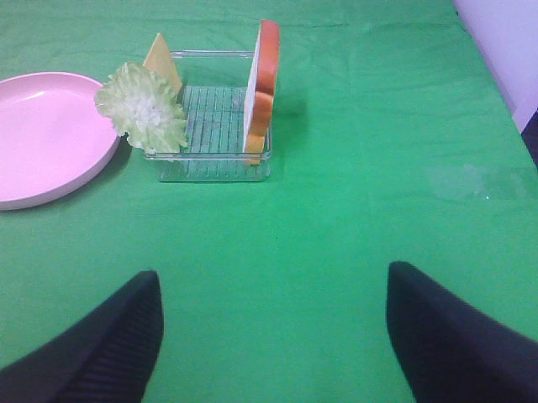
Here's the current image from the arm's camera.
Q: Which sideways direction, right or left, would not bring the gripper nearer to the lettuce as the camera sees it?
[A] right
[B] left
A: [A]
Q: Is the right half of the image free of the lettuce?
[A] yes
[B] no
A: [A]
